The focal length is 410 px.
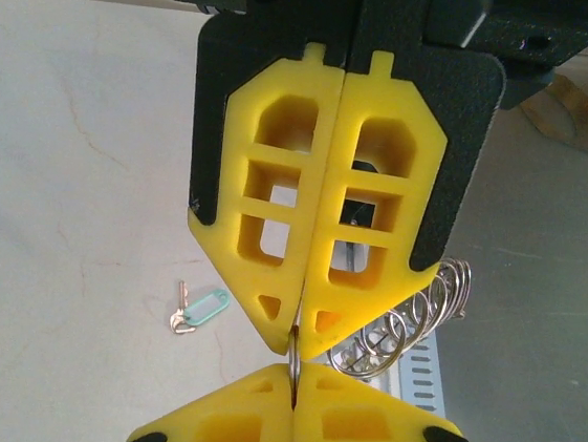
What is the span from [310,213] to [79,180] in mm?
456

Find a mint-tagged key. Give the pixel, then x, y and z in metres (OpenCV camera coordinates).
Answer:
(201,310), at (-0.089, 0.086, 0.395)

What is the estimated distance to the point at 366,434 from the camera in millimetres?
71

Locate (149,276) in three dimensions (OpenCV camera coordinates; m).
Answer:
(-0.144, 0.056, 0.408)

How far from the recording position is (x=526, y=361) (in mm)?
399

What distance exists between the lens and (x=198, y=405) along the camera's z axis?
7.1 centimetres

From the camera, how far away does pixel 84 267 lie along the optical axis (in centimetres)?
40.6

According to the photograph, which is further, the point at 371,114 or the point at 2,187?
the point at 2,187

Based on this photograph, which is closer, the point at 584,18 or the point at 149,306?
the point at 584,18

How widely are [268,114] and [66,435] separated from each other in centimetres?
36.5

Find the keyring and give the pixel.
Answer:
(296, 360)

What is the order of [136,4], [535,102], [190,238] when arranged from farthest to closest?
[136,4], [535,102], [190,238]

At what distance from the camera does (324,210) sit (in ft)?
0.26

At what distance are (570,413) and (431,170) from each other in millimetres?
425

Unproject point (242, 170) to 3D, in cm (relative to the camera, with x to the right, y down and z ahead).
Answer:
(-1.0, -1.0, 7.9)

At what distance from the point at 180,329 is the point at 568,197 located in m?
0.49

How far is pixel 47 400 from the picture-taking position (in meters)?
0.34

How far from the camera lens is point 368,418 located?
2.79 inches

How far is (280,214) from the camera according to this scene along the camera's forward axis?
0.08 metres
